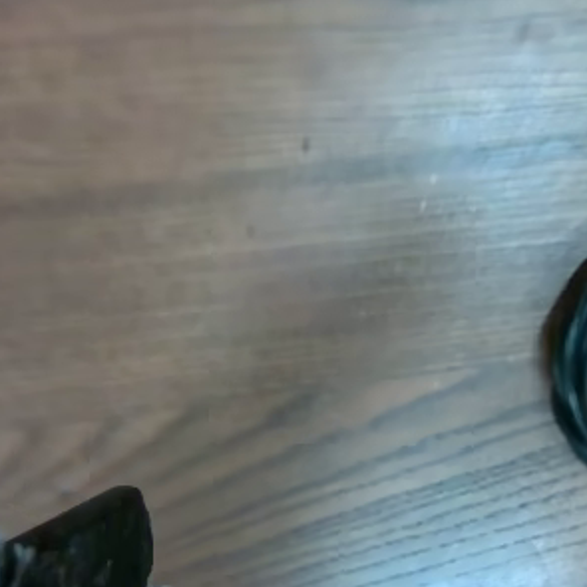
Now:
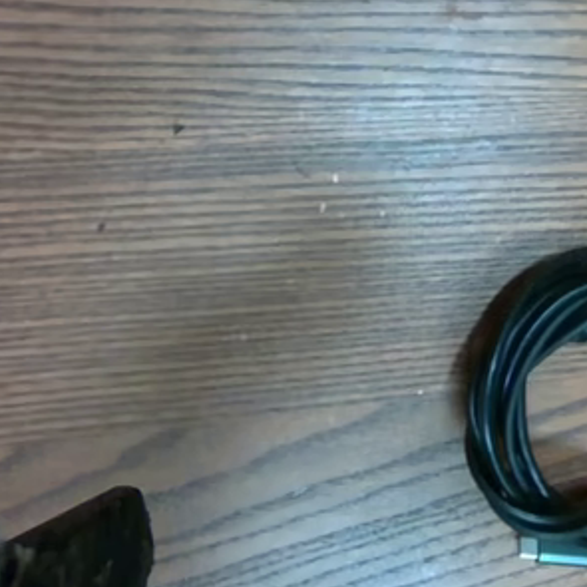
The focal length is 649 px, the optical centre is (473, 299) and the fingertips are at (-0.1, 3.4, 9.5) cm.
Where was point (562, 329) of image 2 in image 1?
out of view
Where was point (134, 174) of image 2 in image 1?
[273, 186]
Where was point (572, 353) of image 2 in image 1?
out of view
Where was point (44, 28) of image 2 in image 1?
[204, 77]
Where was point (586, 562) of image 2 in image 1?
out of view
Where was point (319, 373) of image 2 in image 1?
[424, 345]
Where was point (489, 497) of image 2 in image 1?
[575, 447]
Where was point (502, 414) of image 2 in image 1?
[582, 376]
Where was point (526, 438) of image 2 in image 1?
out of view
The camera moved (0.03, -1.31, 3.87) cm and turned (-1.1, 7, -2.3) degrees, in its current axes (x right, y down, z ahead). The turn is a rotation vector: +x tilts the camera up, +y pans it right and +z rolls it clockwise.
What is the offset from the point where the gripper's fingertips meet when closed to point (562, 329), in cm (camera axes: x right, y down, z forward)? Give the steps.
Same point in image 1: out of view, so can't triangulate
Depth ≈ 21.7 cm
Right of the camera = (x − centre x) × depth ÷ focal length = (562 − 473) × 21.7 ÷ 649 = 3.0 cm
Down from the camera = (y − centre y) × depth ÷ focal length = (329 − 299) × 21.7 ÷ 649 = 1.0 cm
Offset = (right, down, depth) − fingertips = (3.0, 1.0, 21.7) − (-0.1, 3.4, 9.5) = (3.1, -2.4, 12.2) cm
Would the fingertips close on that exact spot? no
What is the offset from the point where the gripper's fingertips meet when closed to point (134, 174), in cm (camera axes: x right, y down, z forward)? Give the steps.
Same point in image 1: (273, 186)
Lens distortion: small
Without the rotation = (273, 186) rotated by (1.1, -7, 2.3) degrees = (187, 158)
Disparity in x = 187 − 134 = 53 px
Pixels from centre = 187 − 473 = -286 px
Depth = (focal length × move right − pixels from centre × move ahead) ÷ disparity = (649 × 0.03 − (-286) × 3.87) ÷ 53 = (19.47 − (-1106.82)) ÷ 53 = 1126.29 ÷ 53 = 21.3 cm
Right of the camera = (x − centre x) × depth ÷ focal length = (134 − 473) × 21.3 ÷ 649 = -11.1 cm
Down from the camera = (y − centre y) × depth ÷ focal length = (174 − 299) × 21.3 ÷ 649 = -4.1 cm
Offset = (right, down, depth) − fingertips = (-11.1, -4.1, 21.3) − (-0.1, 3.4, 9.5) = (-11.0, -7.5, 11.8) cm
Would the fingertips close on that exact spot? no
